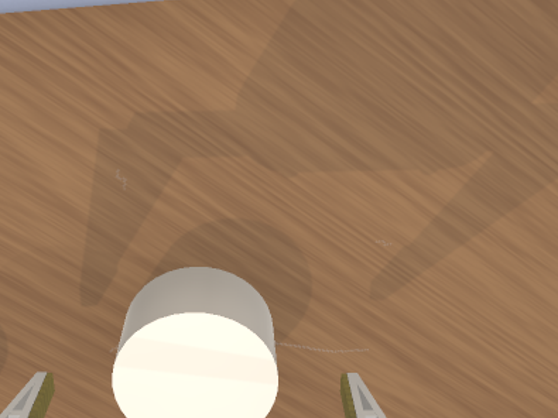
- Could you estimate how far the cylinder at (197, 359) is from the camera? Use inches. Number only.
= 7.2
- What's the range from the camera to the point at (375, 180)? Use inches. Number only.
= 7.5
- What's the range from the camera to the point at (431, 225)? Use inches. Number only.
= 7.8
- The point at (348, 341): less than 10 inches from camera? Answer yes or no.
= yes
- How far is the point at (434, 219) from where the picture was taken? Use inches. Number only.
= 7.7
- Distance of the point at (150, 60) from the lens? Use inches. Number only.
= 6.8
